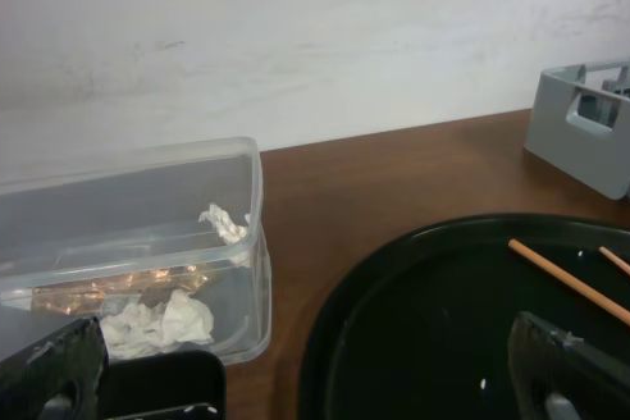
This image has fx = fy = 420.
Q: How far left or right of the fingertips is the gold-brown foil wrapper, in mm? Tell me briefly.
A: Should be 177 mm to the left.
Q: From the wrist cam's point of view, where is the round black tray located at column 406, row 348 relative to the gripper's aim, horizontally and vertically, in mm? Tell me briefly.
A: Just 70 mm to the right and 160 mm down.
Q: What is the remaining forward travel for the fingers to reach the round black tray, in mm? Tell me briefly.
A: 146 mm along the approach axis.
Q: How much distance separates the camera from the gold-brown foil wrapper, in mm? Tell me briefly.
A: 311 mm from the camera.
